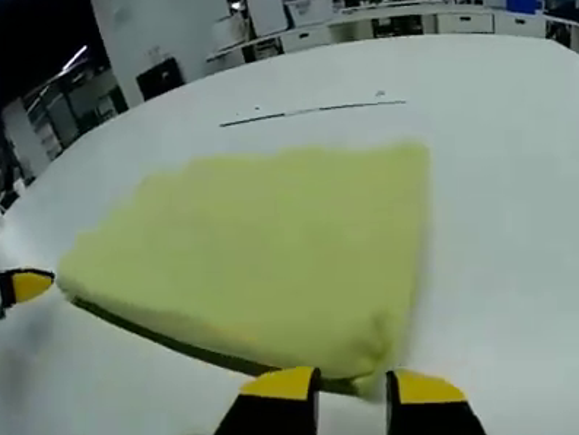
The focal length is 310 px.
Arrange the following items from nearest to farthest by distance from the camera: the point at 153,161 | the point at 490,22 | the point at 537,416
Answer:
the point at 537,416, the point at 153,161, the point at 490,22

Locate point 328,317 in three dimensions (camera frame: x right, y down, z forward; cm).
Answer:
(1.8, 4.8, 14.1)

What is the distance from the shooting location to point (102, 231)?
0.313 metres

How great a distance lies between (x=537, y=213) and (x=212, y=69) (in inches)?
117.21

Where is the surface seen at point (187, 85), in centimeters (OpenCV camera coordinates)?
(-43.2, -52.8, 112.4)

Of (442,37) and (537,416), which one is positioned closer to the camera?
(537,416)

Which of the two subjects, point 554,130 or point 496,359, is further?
point 554,130

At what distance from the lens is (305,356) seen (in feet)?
0.426

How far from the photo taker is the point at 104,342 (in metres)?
0.194

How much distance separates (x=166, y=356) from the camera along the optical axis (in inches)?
6.65

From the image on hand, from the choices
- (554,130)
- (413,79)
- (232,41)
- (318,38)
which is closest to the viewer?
(554,130)

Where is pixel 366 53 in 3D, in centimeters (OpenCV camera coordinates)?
(17.0, -39.8, 64.9)

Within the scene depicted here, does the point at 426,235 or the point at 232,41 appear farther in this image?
the point at 232,41

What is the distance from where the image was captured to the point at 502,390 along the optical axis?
9.3 centimetres

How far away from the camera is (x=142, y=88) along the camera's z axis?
2391 millimetres

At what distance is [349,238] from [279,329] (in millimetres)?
69

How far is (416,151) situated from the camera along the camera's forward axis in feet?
0.823

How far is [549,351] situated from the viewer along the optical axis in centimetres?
9.5

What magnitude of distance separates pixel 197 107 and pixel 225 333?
2.150ft

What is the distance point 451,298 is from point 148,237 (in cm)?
25.0

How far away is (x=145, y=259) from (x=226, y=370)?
0.425ft

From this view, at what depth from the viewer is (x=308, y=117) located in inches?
15.51

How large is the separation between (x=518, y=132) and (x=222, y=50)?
8.415ft
